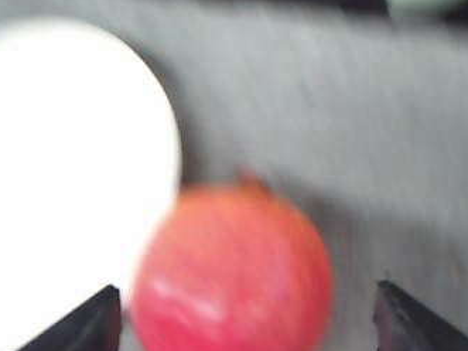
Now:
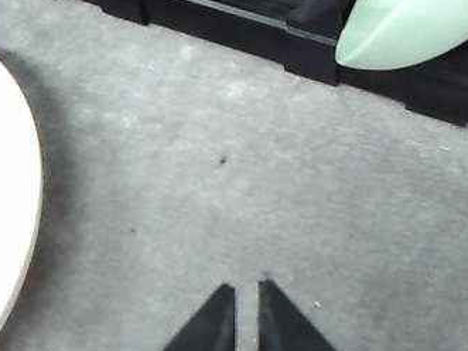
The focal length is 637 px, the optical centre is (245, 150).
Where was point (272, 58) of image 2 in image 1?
[332, 6]
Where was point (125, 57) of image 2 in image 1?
[217, 28]
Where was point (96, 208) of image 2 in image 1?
[216, 148]
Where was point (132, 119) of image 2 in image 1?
[232, 76]
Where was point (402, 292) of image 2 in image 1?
[459, 176]
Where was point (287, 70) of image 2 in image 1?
[349, 18]
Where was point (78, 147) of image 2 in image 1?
[195, 105]
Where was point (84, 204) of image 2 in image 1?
[206, 146]
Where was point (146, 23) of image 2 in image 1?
out of view
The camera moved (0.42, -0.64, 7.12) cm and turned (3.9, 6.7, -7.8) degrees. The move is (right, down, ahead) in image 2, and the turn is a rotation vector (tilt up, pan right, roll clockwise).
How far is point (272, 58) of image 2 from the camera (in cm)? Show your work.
Same point in image 1: (332, 6)
Lens distortion: small
With the camera's turn undone = (332, 6) rotated by (-3.9, -6.7, 7.8) degrees = (272, 60)
Parallax in y = 60 - 58 = 2 px, too small to triangulate
Depth ≈ 26.3 cm
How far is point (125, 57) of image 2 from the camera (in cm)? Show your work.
Same point in image 1: (217, 28)
Lens distortion: small
With the camera's turn undone = (217, 28) rotated by (-3.9, -6.7, 7.8) degrees = (157, 64)
Parallax in x = 157 - 125 = 32 px
Pixels from centre = 157 - 245 = -88 px
Depth = (focal length * move right - pixels from centre * move ahead) / parallax = (637 * 0.42 - (-88) * 7.12) / 32 = (267.54 - (-626.56)) / 32 = 894.1 / 32 = 27.9 cm
